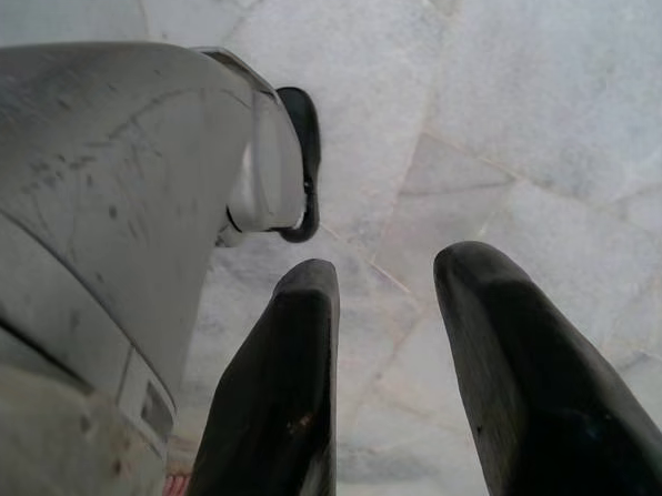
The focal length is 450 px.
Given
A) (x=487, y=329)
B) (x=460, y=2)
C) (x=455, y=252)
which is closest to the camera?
(x=487, y=329)

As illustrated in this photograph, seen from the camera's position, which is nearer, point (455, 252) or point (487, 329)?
point (487, 329)

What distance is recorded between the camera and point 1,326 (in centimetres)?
8.1

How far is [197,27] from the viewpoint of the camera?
1.713 feet

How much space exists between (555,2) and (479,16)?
88mm

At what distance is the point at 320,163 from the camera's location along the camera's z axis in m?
0.577

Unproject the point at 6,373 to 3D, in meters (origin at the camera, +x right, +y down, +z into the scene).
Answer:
(-0.058, 0.022, 0.078)

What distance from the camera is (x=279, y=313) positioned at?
7.2 centimetres

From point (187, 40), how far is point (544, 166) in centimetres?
47.7

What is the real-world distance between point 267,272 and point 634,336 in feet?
1.808

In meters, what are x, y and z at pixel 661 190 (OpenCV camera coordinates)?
(0.436, -0.076, 0.591)

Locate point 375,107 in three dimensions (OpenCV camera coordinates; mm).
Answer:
(56, -177, 554)

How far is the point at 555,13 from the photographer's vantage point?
1.701 feet

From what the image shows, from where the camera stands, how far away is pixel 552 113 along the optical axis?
55.7 cm

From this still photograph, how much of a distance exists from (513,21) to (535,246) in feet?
0.950

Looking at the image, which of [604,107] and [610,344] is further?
[610,344]

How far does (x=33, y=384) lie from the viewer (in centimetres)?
7.7

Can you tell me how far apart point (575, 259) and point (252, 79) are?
54.3 cm

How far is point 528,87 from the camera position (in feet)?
1.792

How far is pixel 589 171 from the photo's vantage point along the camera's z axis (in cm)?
58.2

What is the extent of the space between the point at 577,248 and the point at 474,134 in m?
0.219

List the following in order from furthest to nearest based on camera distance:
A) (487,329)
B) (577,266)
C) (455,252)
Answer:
(577,266)
(455,252)
(487,329)

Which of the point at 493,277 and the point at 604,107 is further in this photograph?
the point at 604,107
